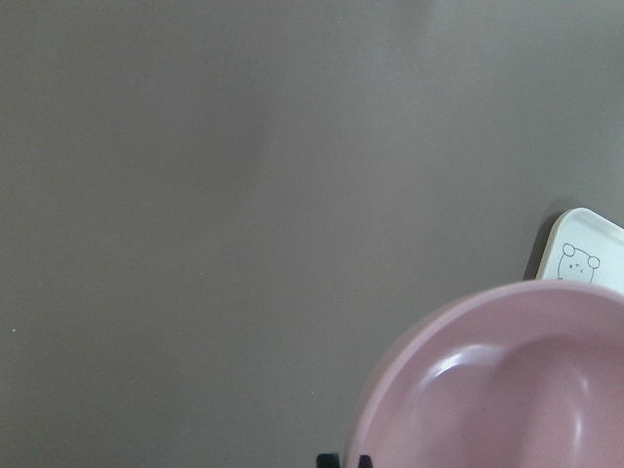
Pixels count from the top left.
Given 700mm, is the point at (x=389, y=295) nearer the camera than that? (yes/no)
Yes

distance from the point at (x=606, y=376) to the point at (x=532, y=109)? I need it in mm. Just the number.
297

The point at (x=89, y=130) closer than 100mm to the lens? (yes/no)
No

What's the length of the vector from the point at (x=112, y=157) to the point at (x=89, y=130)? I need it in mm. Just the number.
21

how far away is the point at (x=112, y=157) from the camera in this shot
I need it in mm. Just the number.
288

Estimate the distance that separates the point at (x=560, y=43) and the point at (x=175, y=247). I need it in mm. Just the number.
398

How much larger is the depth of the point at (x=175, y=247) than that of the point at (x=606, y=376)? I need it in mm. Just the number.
111

